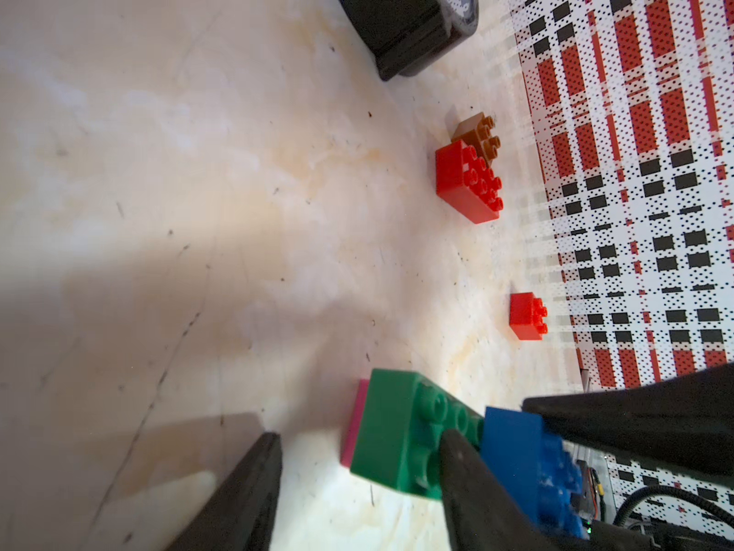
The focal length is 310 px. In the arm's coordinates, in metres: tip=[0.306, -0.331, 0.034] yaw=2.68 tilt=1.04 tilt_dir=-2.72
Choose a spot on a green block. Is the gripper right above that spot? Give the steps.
Green block: pixel (412, 410)
Where the gripper would land: (308, 435)
Error right in the image ≈ 0.010 m
Error up in the image ≈ 0.011 m
Image right, in the arm's axes = (cos(yaw), sin(yaw)) = (cos(2.68), sin(2.68)) = (-0.895, 0.445)
Image up, in the arm's axes = (-sin(yaw), cos(yaw)) = (-0.445, -0.895)
Move = error right × image right + error up × image up = 0.010 × (-0.895, 0.445) + 0.011 × (-0.445, -0.895) = (-0.014, -0.005) m
Target = tip + move = (0.306, -0.331) + (-0.014, -0.005) = (0.292, -0.336) m
Length of the move = √((-0.014)² + (-0.005)²) = 0.015 m
Lined up (within 0.02 m)? 0.015 < 0.02, so yes
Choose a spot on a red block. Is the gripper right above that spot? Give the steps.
Red block: pixel (469, 186)
Where the gripper would land: (308, 435)
Error right in the image ≈ 0.108 m
Error up in the image ≈ 0.128 m
Image right, in the arm's axes = (cos(yaw), sin(yaw)) = (cos(2.68), sin(2.68)) = (-0.895, 0.445)
Image up, in the arm's axes = (-sin(yaw), cos(yaw)) = (-0.445, -0.895)
Move = error right × image right + error up × image up = 0.108 × (-0.895, 0.445) + 0.128 × (-0.445, -0.895) = (-0.154, -0.067) m
Target = tip + move = (0.306, -0.331) + (-0.154, -0.067) = (0.152, -0.398) m
Length of the move = √((-0.154)² + (-0.067)²) = 0.168 m
Lined up (within 0.02 m)? 0.168 ≥ 0.02, so no
